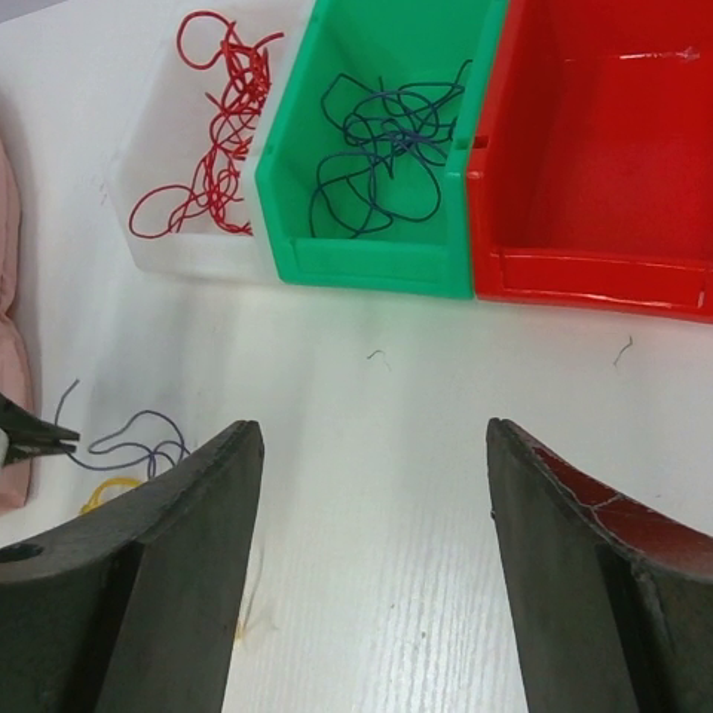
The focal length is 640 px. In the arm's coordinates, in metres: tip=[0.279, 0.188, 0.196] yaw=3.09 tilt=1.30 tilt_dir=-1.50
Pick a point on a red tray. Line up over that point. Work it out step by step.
Red tray: at (623, 164)
Spot straight below the gripper: (533, 525)
Offset right in the image: about 0.066 m
Offset up in the image: about 0.188 m
Image right, in the arm's axes = (cos(yaw), sin(yaw)) = (cos(3.09), sin(3.09)) = (-0.999, 0.052)
Image up, in the arm's axes = (-sin(yaw), cos(yaw)) = (-0.052, -0.999)
Move = offset right * image right + offset up * image up = 0.066 * (-0.999, 0.052) + 0.188 * (-0.052, -0.999) = (-0.076, -0.184) m
Target = tip + move = (0.279, 0.188) + (-0.076, -0.184) = (0.203, 0.004) m
Distance to move = sqrt((-0.076)^2 + (-0.184)^2) = 0.199 m
Lined up to begin with (within 0.02 m)? 0.199 >= 0.02, so no
